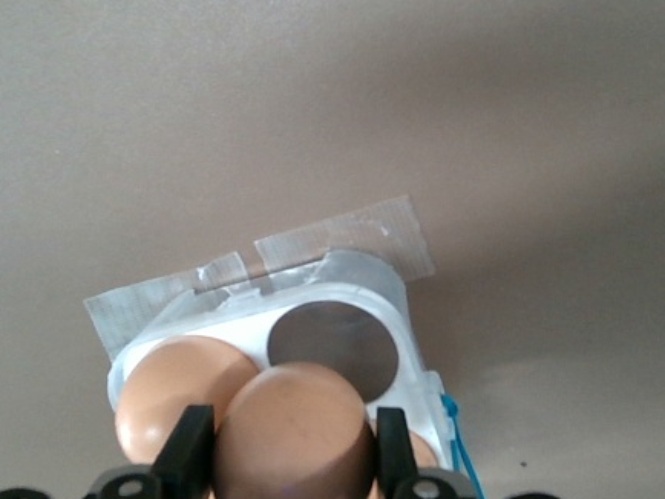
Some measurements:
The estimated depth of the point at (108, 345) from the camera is 23.5 centimetres.
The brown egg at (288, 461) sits 14.1 centimetres from the camera.
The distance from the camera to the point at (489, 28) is 17.3 centimetres.
